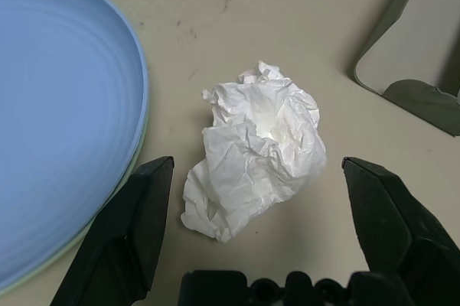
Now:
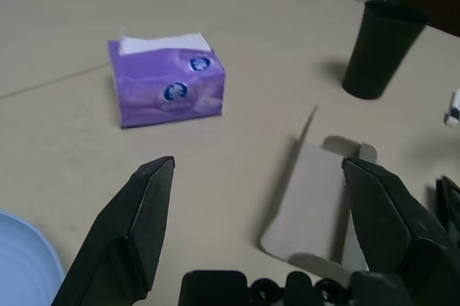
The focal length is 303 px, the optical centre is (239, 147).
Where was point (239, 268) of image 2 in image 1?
[328, 91]
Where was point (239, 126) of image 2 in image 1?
out of view
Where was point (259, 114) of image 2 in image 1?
out of view
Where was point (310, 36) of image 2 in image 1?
out of view
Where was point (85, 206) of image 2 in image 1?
[159, 7]
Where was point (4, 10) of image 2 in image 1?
out of view
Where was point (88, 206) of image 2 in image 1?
[162, 7]
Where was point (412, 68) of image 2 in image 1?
out of view
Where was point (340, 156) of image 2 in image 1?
out of view
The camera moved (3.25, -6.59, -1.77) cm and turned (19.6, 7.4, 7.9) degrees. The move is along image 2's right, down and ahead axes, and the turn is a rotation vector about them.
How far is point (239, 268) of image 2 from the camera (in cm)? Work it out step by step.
Same point in image 1: (328, 91)
Lens distortion: small
Without the rotation = (328, 91) rotated by (-19.6, -7.4, -7.9) degrees = (285, 187)
Disparity in y = 187 - 268 = -81 px
Pixels from centre = 187 - 147 = 40 px
Depth = (focal length * move down - pixels from centre * move ahead) / disparity = (303 * (-6.59) - 40 * (-1.77)) / (-81) = (-1996.77 - (-70.8)) / (-81) = -1925.97 / (-81) = 23.8 cm
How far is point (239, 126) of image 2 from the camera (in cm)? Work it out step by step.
Same point in image 1: out of view, so can't triangulate
Depth ~ 35.9 cm
